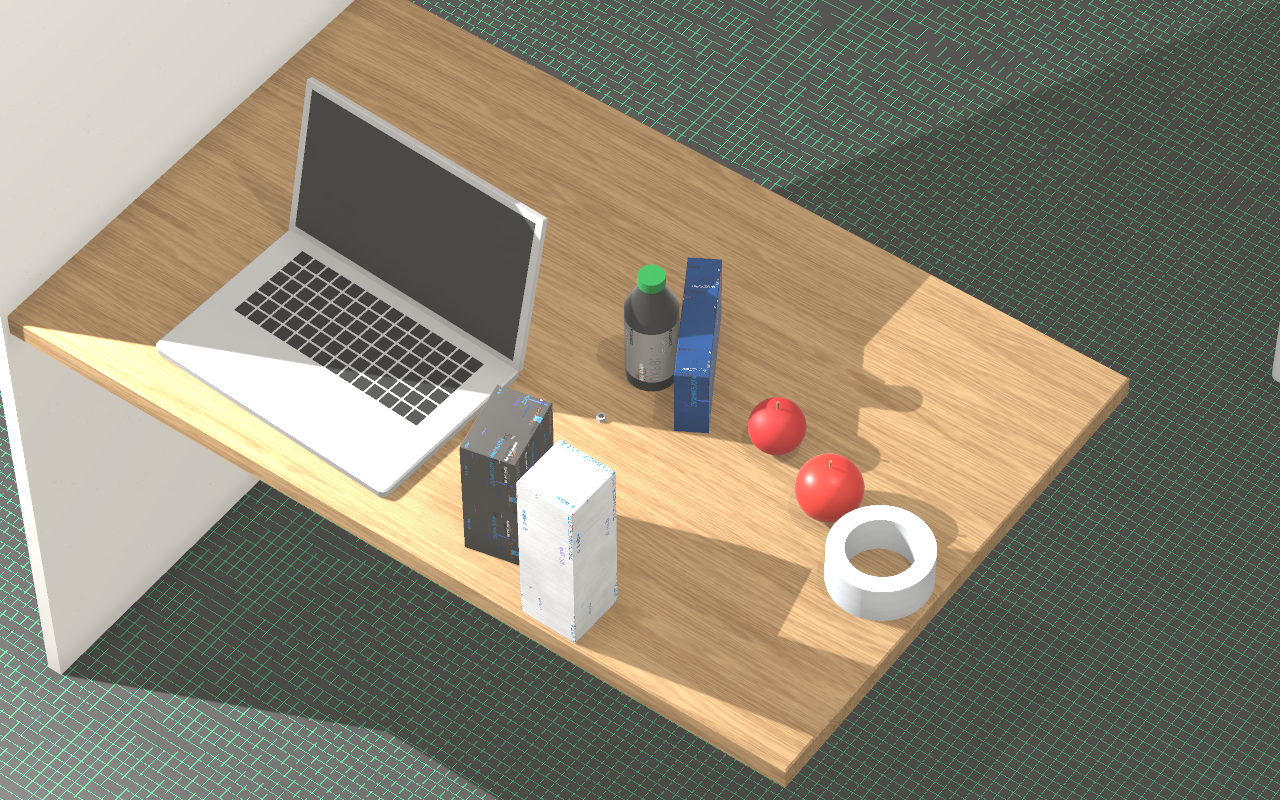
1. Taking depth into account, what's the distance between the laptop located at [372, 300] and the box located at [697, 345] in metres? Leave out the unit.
0.39
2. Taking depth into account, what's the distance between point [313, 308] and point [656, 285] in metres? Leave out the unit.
0.41
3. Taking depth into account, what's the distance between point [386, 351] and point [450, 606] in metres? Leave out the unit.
0.67
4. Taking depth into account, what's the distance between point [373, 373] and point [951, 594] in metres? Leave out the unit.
0.67
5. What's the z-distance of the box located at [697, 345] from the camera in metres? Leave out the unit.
4.77
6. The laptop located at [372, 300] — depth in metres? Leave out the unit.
4.92
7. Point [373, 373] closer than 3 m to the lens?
no
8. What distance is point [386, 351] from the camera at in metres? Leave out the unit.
4.87
